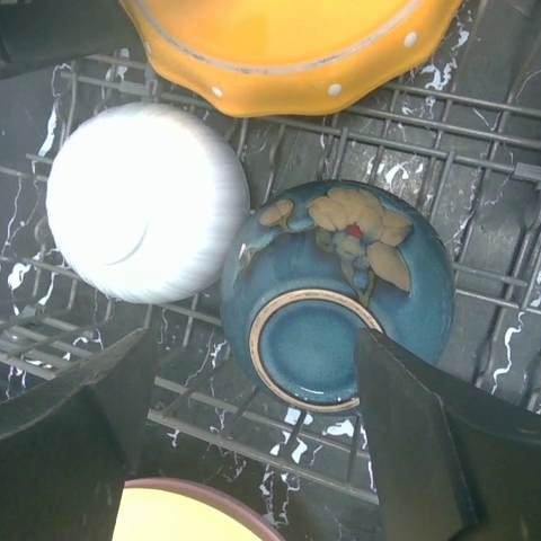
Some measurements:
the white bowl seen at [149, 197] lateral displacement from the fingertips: 5.0 centimeters to the left
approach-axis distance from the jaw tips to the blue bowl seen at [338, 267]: 5.0 centimeters
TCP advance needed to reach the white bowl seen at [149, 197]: 9.7 centimeters
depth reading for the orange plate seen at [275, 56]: 22.5 centimeters
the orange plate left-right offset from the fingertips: 1.0 centimeters to the right
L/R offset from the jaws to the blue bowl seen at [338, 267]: 3.4 centimeters to the right
